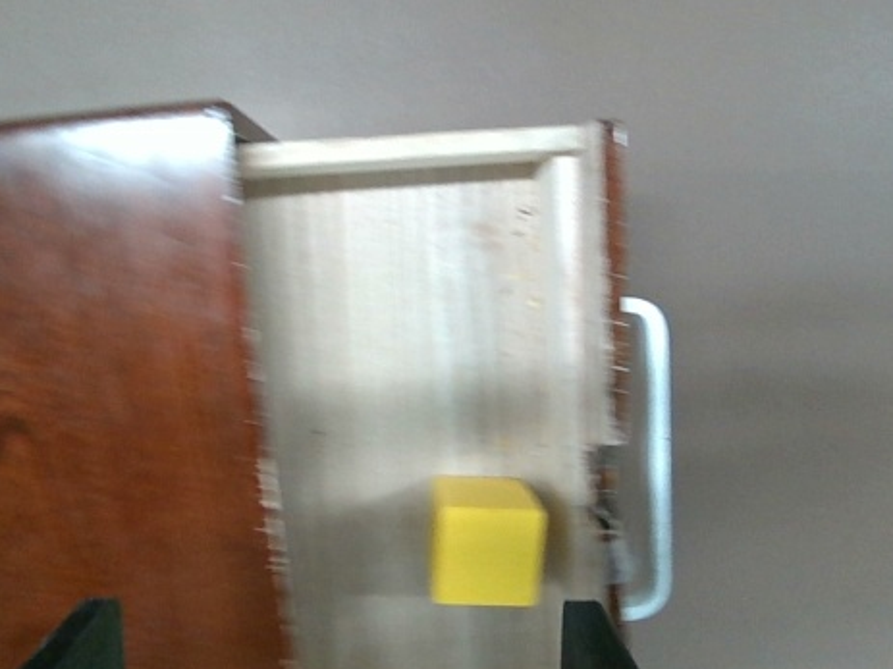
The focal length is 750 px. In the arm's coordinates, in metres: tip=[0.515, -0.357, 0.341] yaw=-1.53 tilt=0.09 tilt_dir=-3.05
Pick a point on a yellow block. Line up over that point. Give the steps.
Yellow block: at (490, 519)
Spot straight below the gripper: (369, 387)
Gap right in the image ≈ 0.056 m
Gap up in the image ≈ -0.052 m
Image right, in the arm's axes = (cos(yaw), sin(yaw)) = (cos(-1.53), sin(-1.53)) = (0.041, -0.999)
Image up, in the arm's axes = (-sin(yaw), cos(yaw)) = (0.999, 0.041)
Move = gap right × image right + gap up × image up = 0.056 × (0.041, -0.999) + (-0.052) × (0.999, 0.041) = (-0.050, -0.058) m
Target = tip + move = (0.515, -0.357) + (-0.050, -0.058) = (0.465, -0.415) m
Length of the move = √((-0.050)² + (-0.058)²) = 0.077 m
Lined up already (within 0.02 m)? 0.077 ≥ 0.02, so no
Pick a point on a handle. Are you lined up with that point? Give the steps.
Handle: at (662, 565)
Spot straight below the gripper: (369, 387)
Gap right in the image ≈ 0.147 m
Gap up in the image ≈ -0.090 m
Image right, in the arm's axes = (cos(yaw), sin(yaw)) = (cos(-1.53), sin(-1.53)) = (0.041, -0.999)
Image up, in the arm's axes = (-sin(yaw), cos(yaw)) = (0.999, 0.041)
Move = gap right × image right + gap up × image up = 0.147 × (0.041, -0.999) + (-0.090) × (0.999, 0.041) = (-0.084, -0.151) m
Target = tip + move = (0.515, -0.357) + (-0.084, -0.151) = (0.431, -0.508) m
Length of the move = √((-0.084)² + (-0.151)²) = 0.173 m
Lined up (within 0.02 m)? 0.173 ≥ 0.02, so no
